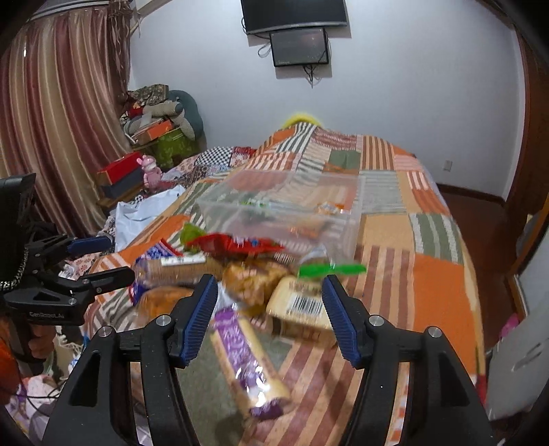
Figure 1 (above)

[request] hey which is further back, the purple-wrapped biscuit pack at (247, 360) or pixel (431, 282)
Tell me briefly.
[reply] Pixel (431, 282) is the farther one.
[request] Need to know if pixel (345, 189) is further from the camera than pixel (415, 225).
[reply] Yep
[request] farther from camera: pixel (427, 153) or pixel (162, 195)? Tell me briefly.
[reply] That would be pixel (427, 153).
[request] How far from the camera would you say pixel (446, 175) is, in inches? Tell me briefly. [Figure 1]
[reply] Its depth is about 50.0 inches.
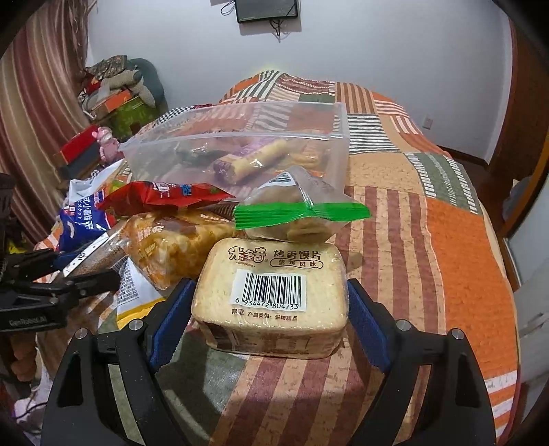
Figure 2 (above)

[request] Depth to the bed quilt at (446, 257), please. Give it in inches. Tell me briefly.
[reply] The depth is 5.2 inches.
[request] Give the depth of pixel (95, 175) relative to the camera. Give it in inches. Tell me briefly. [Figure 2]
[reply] Somewhere near 27.6 inches.
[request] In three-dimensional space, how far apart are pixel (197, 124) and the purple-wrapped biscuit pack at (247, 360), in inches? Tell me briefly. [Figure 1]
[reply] Just about 71.9 inches.
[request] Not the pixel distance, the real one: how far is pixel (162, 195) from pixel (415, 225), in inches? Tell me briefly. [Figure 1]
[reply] Around 35.8 inches, point to point.
